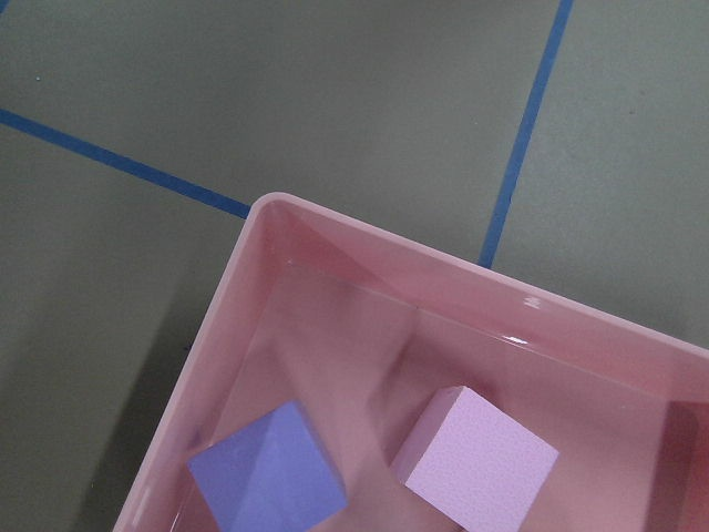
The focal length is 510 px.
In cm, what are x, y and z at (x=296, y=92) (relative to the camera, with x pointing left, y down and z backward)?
(4.3, -13.0, -38.1)

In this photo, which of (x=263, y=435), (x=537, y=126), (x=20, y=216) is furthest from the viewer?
(x=537, y=126)

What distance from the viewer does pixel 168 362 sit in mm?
334

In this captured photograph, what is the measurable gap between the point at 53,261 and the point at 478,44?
34.7cm

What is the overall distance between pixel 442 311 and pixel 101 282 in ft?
0.750

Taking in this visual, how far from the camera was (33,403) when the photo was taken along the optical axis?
12.73 inches

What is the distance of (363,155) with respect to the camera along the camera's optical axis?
374mm

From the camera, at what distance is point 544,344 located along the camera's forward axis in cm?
33.4

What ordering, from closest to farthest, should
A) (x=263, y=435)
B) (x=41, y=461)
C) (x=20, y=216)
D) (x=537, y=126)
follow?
1. (x=263, y=435)
2. (x=41, y=461)
3. (x=20, y=216)
4. (x=537, y=126)

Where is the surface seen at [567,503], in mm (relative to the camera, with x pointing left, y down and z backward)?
(-137, 151, -329)

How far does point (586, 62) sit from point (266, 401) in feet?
1.155

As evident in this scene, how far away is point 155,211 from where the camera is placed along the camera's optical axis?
0.355 metres

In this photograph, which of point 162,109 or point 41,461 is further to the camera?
point 162,109

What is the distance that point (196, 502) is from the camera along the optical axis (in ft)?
1.034

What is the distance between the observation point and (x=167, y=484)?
0.872 feet

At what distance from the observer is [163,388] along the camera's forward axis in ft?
1.084

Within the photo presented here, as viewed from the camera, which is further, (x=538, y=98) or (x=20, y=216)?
(x=538, y=98)

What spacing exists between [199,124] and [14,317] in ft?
0.586

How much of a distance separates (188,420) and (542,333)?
0.210 meters

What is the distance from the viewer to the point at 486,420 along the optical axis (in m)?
0.276

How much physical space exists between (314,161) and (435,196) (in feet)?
0.301

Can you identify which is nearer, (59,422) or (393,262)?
(393,262)

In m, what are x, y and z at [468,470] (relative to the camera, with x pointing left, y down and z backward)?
(-0.059, 0.106, -0.269)
